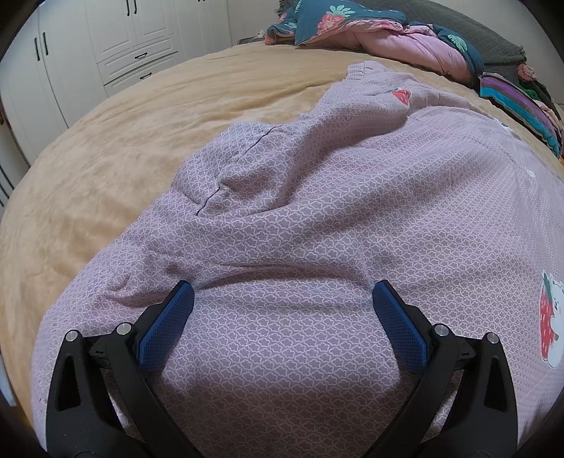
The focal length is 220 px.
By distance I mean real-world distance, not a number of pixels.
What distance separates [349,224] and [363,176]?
29 mm

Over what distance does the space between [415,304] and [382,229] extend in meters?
0.04

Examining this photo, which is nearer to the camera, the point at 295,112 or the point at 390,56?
the point at 295,112

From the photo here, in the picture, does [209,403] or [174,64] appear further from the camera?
[174,64]

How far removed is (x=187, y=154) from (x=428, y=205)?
0.18 meters

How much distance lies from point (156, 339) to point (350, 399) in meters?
0.08

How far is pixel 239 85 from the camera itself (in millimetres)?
322

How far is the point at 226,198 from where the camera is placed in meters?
0.10

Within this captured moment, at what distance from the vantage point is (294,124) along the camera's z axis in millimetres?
117

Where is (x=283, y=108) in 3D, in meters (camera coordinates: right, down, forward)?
(0.003, -0.135, 0.228)

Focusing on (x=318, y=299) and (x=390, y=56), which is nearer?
(x=318, y=299)

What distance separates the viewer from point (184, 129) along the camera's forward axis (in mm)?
210

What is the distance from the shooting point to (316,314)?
0.09 meters

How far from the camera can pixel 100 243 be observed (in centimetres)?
10.9

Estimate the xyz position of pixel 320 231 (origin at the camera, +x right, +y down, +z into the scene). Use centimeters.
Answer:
(1.8, 0.3, 10.0)

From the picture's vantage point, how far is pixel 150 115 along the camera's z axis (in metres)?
0.27

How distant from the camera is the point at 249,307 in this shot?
3.54 inches
